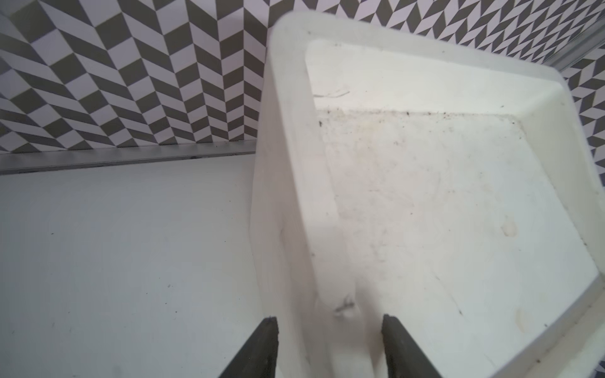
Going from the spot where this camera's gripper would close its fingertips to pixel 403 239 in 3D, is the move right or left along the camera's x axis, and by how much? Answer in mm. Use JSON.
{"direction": "right", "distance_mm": 49}

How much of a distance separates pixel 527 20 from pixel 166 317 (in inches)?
26.69

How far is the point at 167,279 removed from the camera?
0.900 feet

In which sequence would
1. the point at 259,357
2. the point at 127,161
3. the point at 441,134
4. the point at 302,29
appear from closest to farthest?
1. the point at 259,357
2. the point at 302,29
3. the point at 441,134
4. the point at 127,161

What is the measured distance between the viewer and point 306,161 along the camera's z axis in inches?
3.35

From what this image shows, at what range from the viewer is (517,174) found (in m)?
0.183

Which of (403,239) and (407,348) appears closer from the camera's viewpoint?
(407,348)

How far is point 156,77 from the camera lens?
9.71 inches

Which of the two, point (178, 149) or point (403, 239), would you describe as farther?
point (178, 149)

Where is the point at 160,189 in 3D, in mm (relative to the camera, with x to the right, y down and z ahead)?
(-236, -19, 309)

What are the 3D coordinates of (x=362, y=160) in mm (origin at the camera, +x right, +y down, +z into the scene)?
(26, -25, 134)

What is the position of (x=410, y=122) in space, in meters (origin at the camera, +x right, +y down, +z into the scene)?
(0.066, -0.056, 0.156)

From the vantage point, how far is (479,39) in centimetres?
35.1

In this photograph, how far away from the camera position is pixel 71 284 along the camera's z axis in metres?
0.245

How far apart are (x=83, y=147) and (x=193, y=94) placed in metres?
0.177

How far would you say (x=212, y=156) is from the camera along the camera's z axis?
1.165ft

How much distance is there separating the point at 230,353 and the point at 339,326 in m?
0.273

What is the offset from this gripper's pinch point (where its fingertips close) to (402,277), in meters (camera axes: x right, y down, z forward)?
(0.046, -0.012, 0.025)

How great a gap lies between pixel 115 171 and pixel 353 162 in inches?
14.04

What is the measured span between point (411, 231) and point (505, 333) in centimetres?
8.3

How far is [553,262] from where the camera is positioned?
16.4 centimetres

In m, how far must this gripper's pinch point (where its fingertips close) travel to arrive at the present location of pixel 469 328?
0.092

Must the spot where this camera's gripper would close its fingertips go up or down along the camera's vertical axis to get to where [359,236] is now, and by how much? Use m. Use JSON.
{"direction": "up", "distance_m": 0.033}

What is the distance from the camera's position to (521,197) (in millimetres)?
175

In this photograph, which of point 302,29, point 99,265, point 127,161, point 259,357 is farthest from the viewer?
point 127,161

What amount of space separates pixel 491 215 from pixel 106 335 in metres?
0.402

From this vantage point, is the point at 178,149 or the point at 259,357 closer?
the point at 259,357
